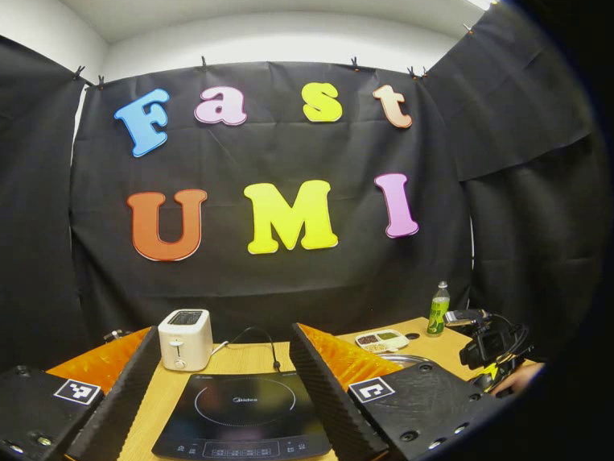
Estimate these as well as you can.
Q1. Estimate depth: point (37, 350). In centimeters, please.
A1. 43.9 centimeters.

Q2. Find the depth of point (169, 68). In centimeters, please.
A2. 106.5 centimeters.

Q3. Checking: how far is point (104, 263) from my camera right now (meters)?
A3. 0.802 meters.

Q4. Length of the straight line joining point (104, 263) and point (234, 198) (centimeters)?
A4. 64.8 centimeters.

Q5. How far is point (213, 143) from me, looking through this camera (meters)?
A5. 1.049 meters.

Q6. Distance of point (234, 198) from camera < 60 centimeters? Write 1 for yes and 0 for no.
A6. 0

